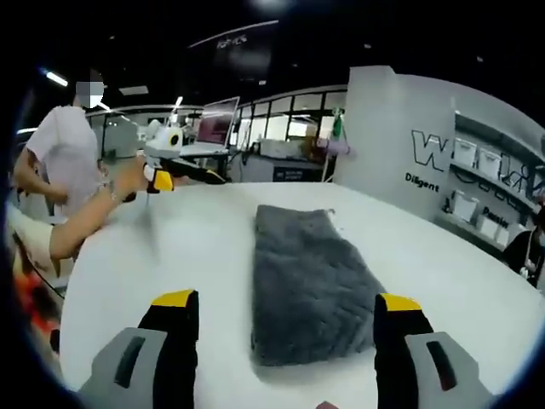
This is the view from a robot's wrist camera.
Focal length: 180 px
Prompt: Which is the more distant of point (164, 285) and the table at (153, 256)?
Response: The table at (153, 256).

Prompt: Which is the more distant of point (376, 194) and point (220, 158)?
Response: Point (376, 194).

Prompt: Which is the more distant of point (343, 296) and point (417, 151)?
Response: Point (417, 151).

